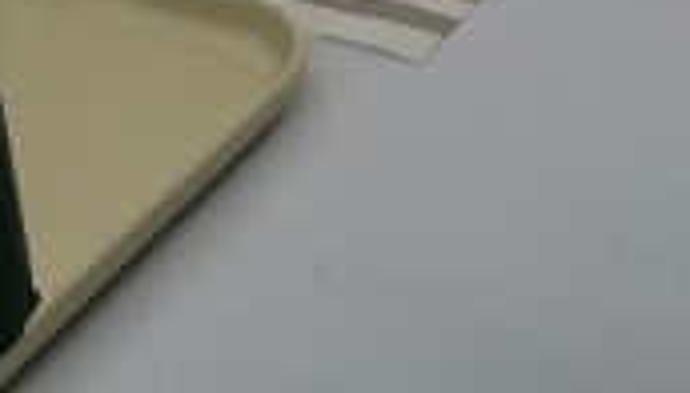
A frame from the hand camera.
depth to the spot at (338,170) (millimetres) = 221
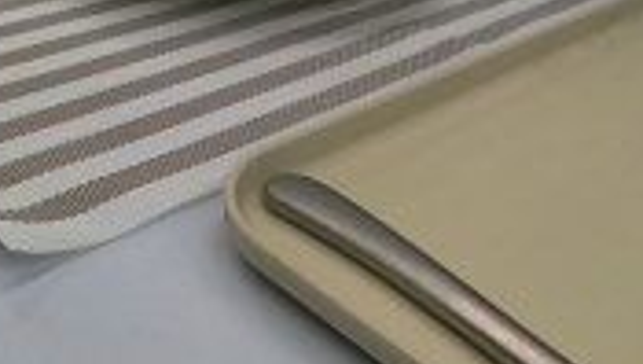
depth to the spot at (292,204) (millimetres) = 227
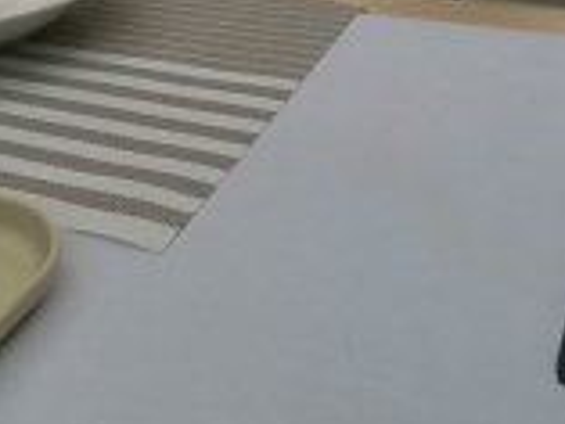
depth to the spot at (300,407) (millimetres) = 211
